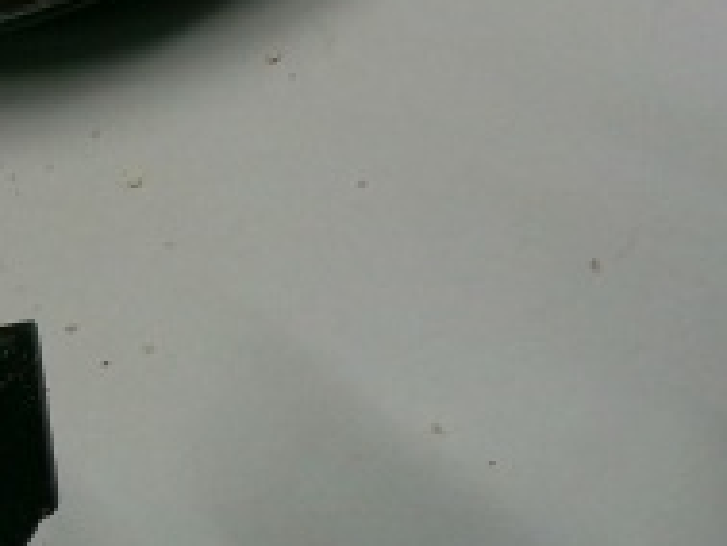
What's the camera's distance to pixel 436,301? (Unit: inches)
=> 5.2
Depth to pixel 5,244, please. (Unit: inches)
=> 6.2
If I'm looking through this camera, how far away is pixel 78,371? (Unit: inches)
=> 5.4
